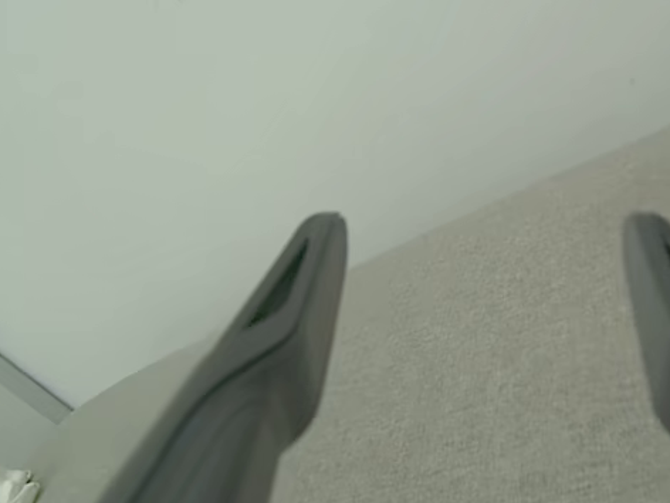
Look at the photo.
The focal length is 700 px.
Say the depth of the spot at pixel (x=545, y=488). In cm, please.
26.6 cm

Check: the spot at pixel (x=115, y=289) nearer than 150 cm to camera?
yes

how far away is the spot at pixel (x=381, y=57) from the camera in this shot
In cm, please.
64.2 cm

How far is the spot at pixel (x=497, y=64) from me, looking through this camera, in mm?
608 mm

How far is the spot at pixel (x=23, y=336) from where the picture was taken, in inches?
43.2 in

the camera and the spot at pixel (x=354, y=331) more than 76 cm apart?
no

